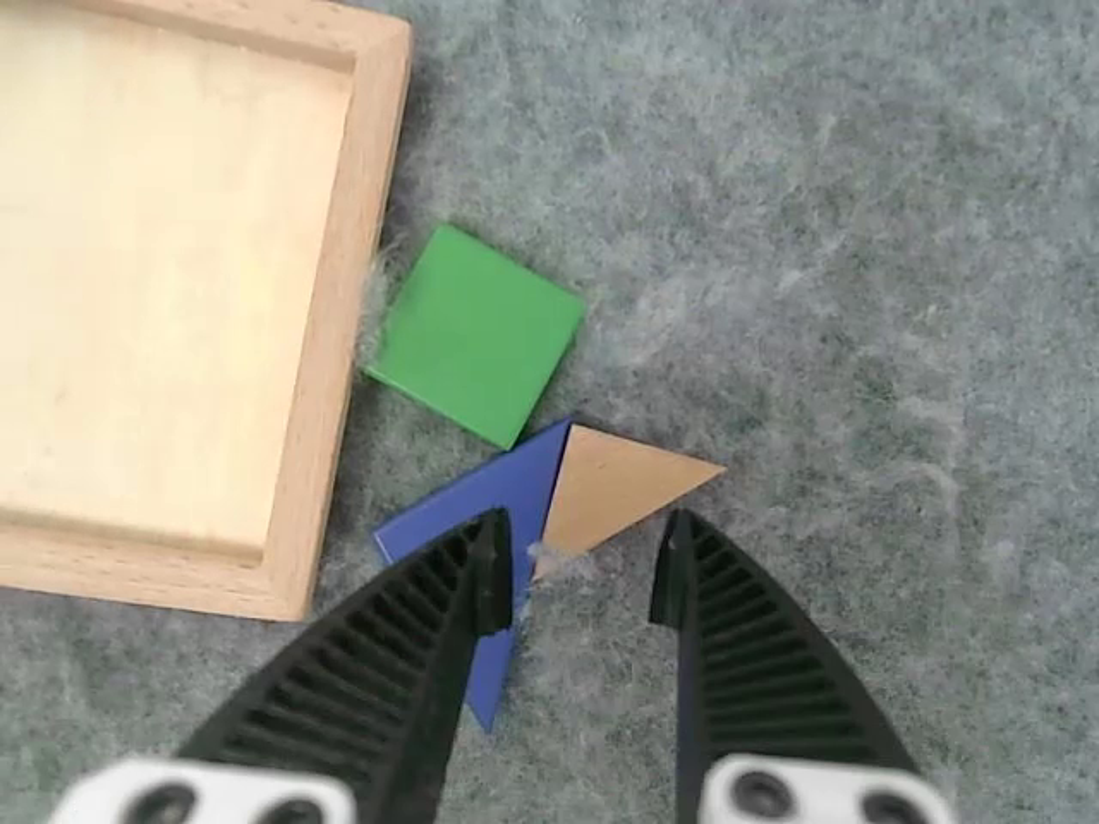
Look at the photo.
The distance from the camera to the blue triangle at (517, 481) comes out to 6 inches.
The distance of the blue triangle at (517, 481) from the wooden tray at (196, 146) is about 4 inches.
